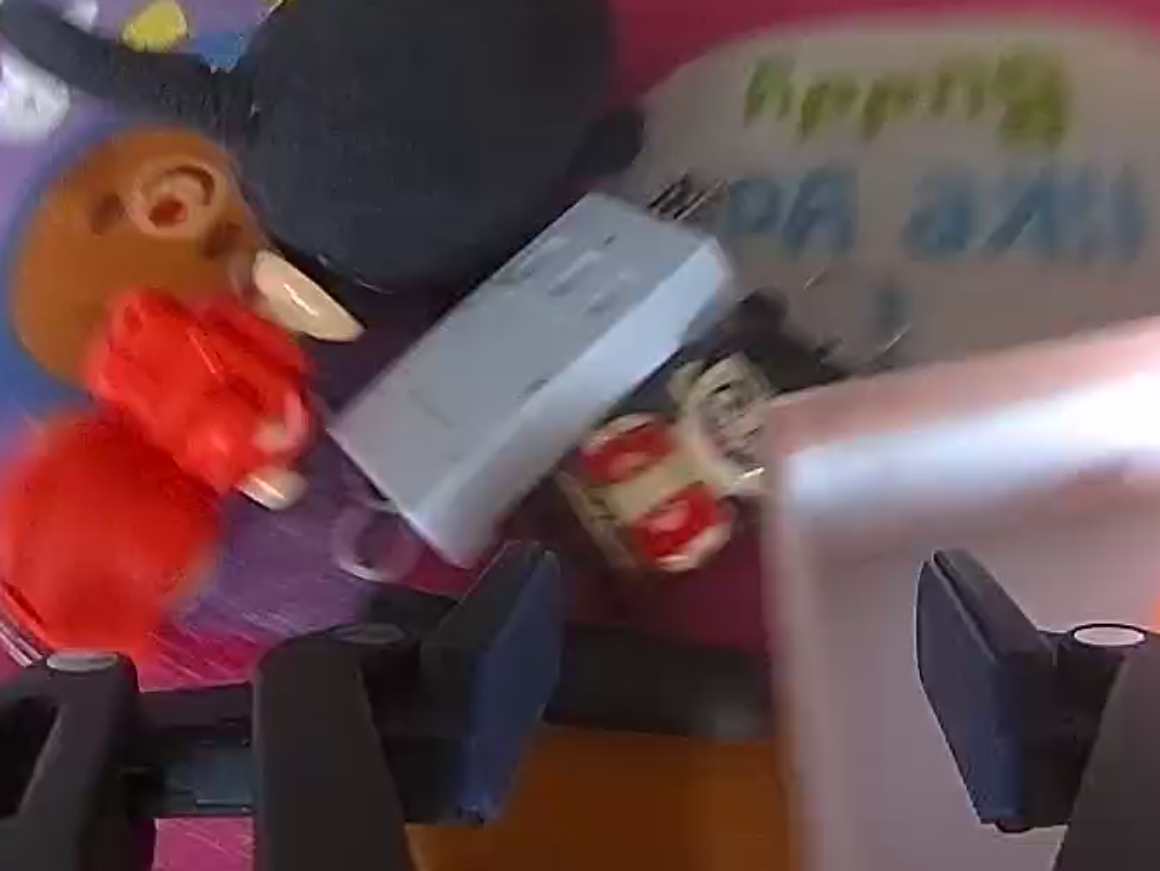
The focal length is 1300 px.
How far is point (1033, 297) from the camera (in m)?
0.264
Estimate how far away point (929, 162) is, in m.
0.284
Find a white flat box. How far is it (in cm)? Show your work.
Pixel: (544, 373)
Edge pixels: (393, 501), (671, 223)
Span in the image = √((671 − 393)² + (501 − 223)²) = 393 px
Actual span ≈ 7.4 cm
Distance from the camera = focal length × actual span ÷ span in the image = 1300 × 7.4 ÷ 393 = 24.5 cm
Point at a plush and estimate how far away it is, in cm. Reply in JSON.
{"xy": [422, 103], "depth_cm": 24.9}
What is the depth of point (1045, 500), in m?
0.210
